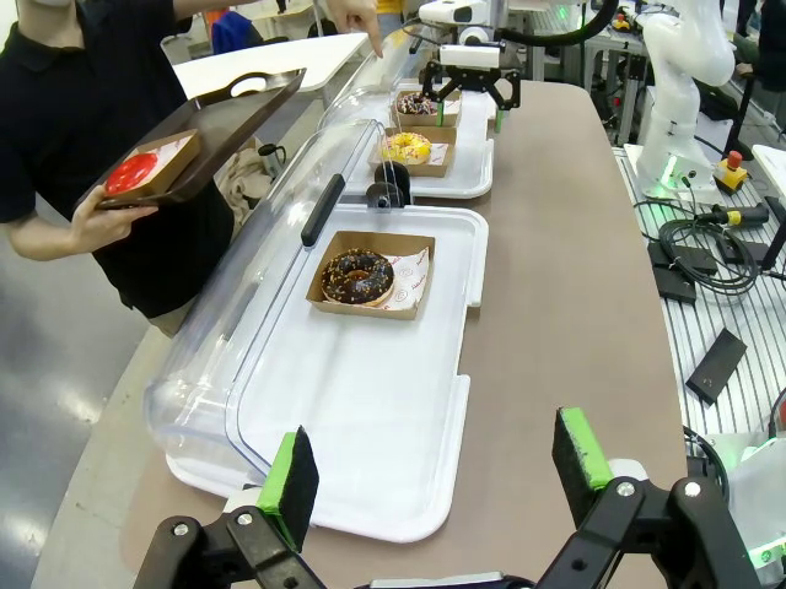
Please work out how wide the chocolate donut is.
0.091 m.
What depth does the camera see the chocolate donut at?
0.561 m.
What's the distance from my viewpoint to the metal rack?
0.763 m.
